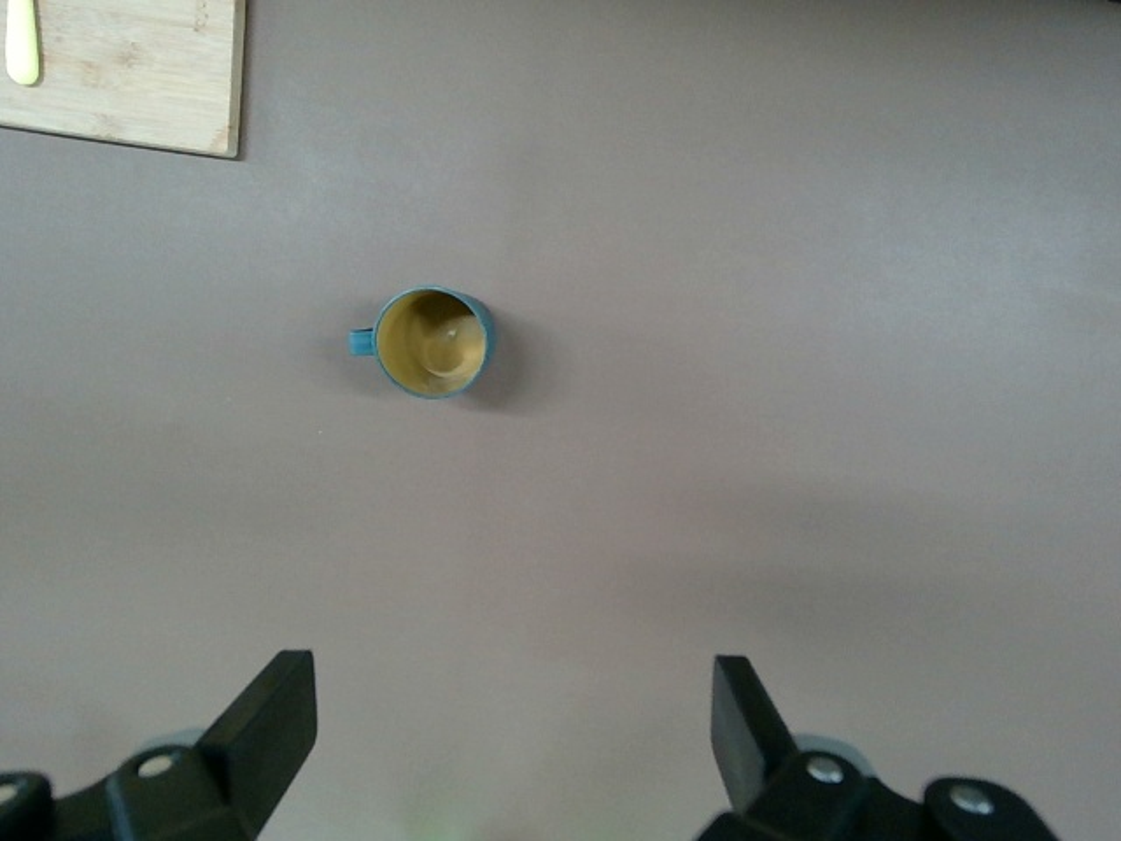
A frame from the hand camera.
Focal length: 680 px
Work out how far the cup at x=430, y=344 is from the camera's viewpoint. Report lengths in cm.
The cup at x=430, y=344 is at a depth of 57.8 centimeters.
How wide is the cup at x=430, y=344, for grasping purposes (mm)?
In reality, the cup at x=430, y=344 is 96 millimeters wide.
